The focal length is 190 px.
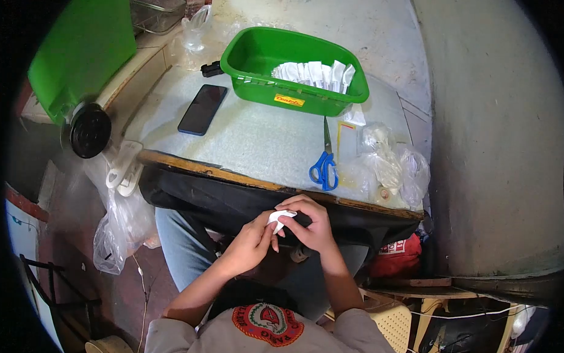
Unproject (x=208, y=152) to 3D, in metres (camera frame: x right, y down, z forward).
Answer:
(-0.168, -0.056, 0.405)

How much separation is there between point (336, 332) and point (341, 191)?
1.112ft

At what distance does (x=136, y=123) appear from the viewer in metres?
0.389

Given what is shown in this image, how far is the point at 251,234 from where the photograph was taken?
0.999ft

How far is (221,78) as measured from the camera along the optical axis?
1.656 ft

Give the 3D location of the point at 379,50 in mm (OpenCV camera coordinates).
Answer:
(382, -517, 557)

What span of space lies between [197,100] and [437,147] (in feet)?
3.897

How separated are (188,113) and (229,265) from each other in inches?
17.54

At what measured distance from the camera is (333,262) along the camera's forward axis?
0.343m

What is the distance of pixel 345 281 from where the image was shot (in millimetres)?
351

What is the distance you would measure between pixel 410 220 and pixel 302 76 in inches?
20.55

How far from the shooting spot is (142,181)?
0.453 meters

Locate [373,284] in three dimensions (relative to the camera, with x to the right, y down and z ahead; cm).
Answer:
(58.0, 69.8, 95.2)

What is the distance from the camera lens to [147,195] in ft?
1.522

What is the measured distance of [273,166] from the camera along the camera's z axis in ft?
1.383

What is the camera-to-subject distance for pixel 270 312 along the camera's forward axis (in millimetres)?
285

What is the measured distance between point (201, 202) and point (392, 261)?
1.176 metres

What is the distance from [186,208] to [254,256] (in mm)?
331
